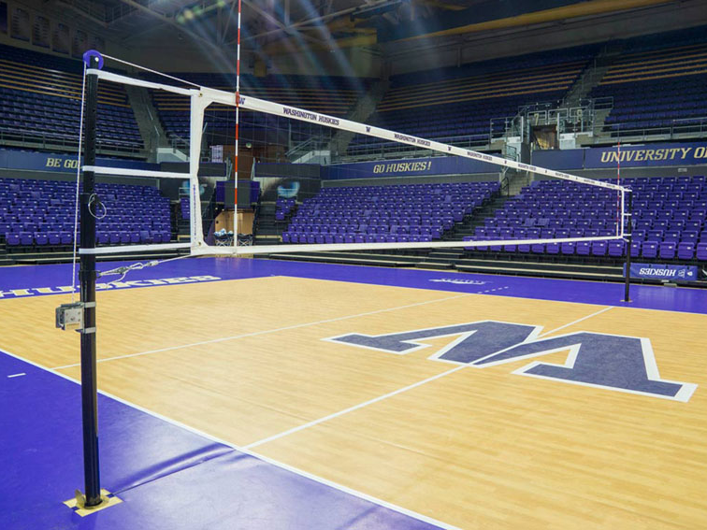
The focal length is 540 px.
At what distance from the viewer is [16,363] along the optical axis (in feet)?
16.4

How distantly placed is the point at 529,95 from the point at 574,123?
525 cm

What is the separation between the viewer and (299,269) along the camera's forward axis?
15441 mm

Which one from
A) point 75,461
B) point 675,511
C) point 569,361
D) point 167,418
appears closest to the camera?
point 675,511

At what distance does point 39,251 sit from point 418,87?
61.1 feet

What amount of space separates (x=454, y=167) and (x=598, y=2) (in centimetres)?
832

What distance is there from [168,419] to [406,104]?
24.8m

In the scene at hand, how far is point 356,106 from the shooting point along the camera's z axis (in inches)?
1072

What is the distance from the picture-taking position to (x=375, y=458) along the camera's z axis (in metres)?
3.05

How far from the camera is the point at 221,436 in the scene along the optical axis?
3377mm

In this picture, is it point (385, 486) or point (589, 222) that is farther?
point (589, 222)

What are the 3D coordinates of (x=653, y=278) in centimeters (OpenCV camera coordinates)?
(668, 29, 1205)

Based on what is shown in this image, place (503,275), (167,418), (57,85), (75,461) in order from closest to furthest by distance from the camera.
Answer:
(75,461)
(167,418)
(503,275)
(57,85)

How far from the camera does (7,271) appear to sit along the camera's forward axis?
13.4 m

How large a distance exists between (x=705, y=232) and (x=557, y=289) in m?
4.20

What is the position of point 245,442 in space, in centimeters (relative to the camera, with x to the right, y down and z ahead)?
(-65, 107, 329)

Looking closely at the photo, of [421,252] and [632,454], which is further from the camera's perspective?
[421,252]

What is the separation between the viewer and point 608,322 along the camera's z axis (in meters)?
7.42

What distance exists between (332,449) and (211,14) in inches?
995

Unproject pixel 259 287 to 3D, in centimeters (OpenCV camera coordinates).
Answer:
(-192, 46, 1110)

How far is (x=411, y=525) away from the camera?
7.73 feet

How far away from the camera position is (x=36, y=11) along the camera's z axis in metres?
23.0

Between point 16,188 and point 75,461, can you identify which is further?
point 16,188
